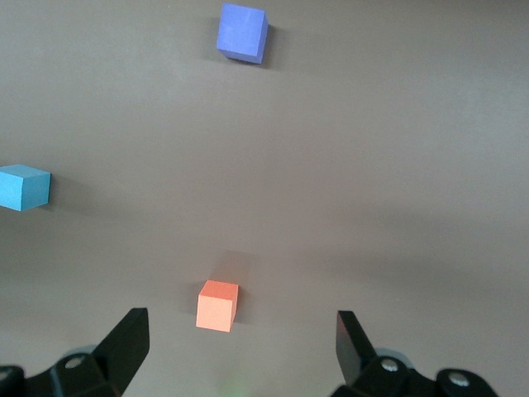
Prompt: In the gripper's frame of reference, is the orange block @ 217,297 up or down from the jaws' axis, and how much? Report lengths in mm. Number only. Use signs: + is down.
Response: 153

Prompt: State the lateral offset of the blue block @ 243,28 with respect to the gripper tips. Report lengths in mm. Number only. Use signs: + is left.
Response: 18

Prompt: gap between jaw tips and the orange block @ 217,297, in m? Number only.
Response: 0.410

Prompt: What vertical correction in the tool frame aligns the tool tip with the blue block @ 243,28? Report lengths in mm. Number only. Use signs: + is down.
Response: -264

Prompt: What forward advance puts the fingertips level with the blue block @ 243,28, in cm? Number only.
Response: 31.1

